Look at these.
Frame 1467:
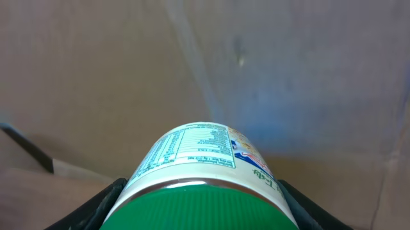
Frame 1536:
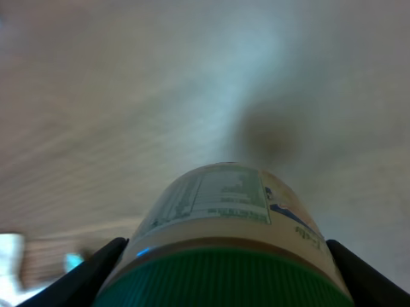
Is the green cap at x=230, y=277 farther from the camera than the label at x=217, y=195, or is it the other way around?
the label
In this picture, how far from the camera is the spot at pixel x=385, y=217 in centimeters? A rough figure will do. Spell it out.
twenty-six centimetres
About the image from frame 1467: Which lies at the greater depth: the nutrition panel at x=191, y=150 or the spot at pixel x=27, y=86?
the spot at pixel x=27, y=86
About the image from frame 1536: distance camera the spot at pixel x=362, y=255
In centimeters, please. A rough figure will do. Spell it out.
twenty-seven centimetres
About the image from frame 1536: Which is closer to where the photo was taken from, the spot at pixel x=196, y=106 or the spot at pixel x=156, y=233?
the spot at pixel x=156, y=233
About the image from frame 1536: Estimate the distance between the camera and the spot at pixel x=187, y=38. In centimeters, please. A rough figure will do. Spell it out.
twenty-seven centimetres
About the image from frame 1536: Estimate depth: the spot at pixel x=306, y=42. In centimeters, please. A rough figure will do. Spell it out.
twenty-five centimetres
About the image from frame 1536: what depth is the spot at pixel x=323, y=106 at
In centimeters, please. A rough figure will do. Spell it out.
twenty-five centimetres
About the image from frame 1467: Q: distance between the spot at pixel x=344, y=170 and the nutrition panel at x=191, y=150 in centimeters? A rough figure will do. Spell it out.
sixteen centimetres
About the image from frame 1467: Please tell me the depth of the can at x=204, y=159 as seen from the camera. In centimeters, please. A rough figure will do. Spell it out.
eight centimetres
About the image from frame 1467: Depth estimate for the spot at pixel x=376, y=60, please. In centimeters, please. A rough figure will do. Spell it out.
twelve centimetres
